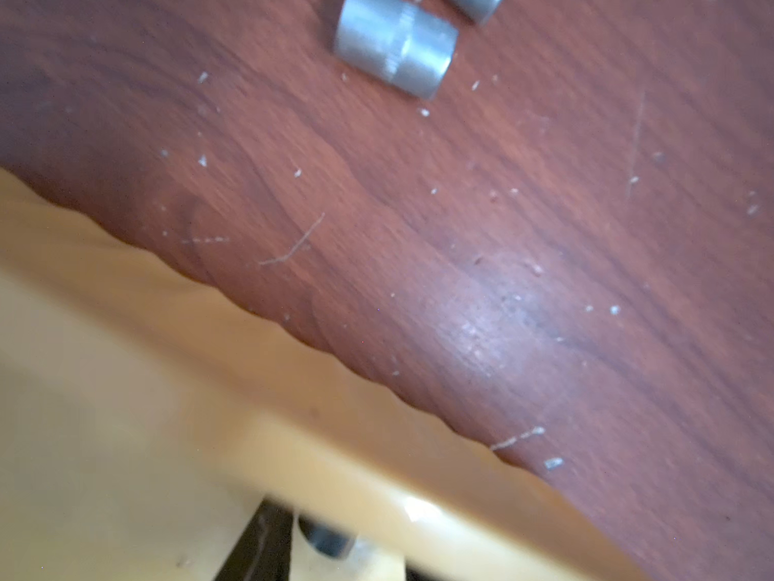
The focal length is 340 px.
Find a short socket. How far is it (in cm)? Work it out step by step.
Position in the image: (393, 41)
Endpoints: (341, 14), (447, 67)
Size in pixels = sqrt((447 - 341)**2 + (67 - 14)**2) = 119 px
Real size ~ 2.4 cm
Depth = focal length * real size / size in pixels = 340 * 2.4 / 119 = 6.9 cm
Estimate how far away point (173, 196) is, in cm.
8.7
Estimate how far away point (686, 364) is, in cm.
10.2
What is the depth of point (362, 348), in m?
0.096
